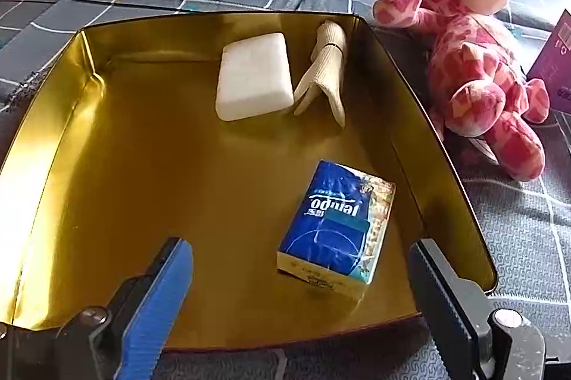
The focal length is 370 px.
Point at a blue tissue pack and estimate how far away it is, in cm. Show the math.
Pixel: (335, 229)
Edge pixels: (295, 213), (383, 244)
Size in the image = sqrt((383 - 295)^2 + (244 - 213)^2) = 93 px
Physical size: about 5.3 cm
Distance = focal length * physical size / size in the image = 370 * 5.3 / 93 = 21.1 cm
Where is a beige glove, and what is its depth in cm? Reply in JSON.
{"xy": [324, 71], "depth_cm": 27.5}
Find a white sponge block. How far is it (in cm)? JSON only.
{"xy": [255, 85], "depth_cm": 27.1}
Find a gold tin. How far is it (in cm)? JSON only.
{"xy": [22, 145], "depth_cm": 19.6}
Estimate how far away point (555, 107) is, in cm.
38.1
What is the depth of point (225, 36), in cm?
32.9
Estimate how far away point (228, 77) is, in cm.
28.6
